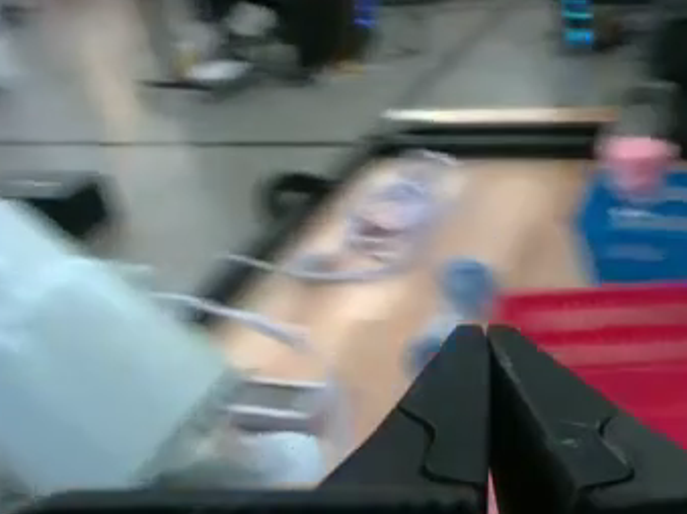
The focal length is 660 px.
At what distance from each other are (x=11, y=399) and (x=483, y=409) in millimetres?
281

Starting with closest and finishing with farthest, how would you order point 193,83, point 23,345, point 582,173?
point 23,345
point 582,173
point 193,83

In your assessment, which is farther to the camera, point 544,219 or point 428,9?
point 428,9

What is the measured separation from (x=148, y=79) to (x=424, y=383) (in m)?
5.186

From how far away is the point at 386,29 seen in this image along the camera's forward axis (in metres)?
4.914

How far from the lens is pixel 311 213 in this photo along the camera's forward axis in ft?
2.241

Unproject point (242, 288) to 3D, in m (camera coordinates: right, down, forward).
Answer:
(-0.084, 0.026, 0.578)

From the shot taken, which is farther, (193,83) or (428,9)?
(428,9)

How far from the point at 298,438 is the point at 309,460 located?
20 millimetres

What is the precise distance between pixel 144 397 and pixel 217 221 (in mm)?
2528

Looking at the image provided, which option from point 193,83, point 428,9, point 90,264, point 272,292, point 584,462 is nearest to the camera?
point 584,462

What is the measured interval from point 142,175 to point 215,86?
1244mm

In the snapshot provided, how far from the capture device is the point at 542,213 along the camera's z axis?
609 mm

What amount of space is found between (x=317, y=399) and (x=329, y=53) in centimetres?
411.3

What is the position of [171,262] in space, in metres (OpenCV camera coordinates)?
(-0.636, 0.017, 2.572)

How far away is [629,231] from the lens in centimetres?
45.2

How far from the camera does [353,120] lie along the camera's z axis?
356.8 cm

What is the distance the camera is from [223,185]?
10.205 ft

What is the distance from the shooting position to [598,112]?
2.546ft

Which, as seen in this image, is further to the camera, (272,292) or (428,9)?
(428,9)

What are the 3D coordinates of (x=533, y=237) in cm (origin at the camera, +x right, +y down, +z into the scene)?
(17.2, -1.7, 57.4)

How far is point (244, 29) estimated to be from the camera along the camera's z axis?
4.448m

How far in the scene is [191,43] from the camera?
461.4cm
